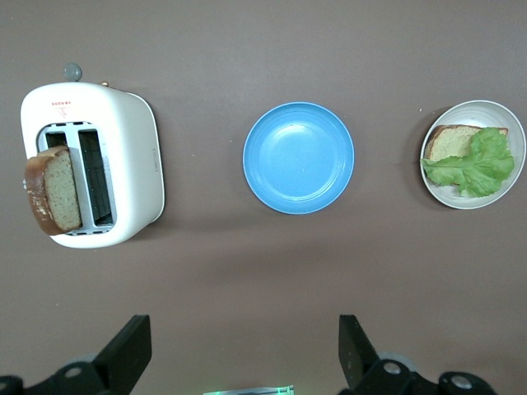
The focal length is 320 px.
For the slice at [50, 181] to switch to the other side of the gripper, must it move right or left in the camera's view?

right

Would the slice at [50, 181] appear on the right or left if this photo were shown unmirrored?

left

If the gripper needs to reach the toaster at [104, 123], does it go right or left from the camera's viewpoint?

left

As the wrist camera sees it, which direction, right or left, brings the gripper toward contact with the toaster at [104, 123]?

left

